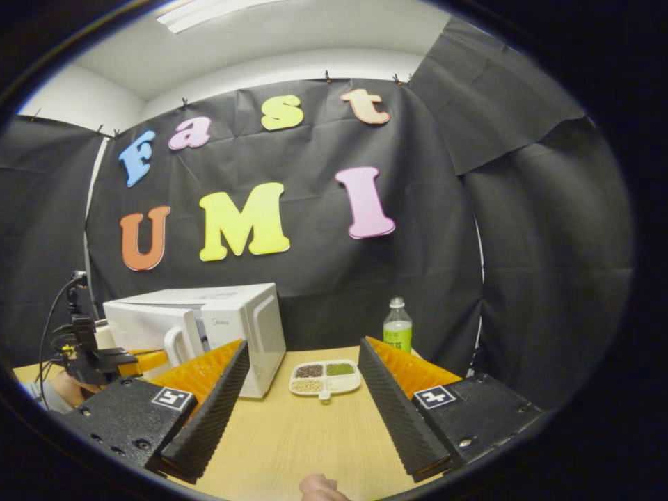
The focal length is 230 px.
dist the point at (309, 401) to the point at (226, 283) (inches)? Roughly is fine.
22

What distance is the point at (229, 399) from the camera at (inches)? Roughly is fine.
3

If I'm looking through this camera, how far away is the point at (226, 283) (inches)? Roughly is fine.
29

Give me the range from the camera to the point at (309, 401). Give it in inches. Roughly is fine.
14

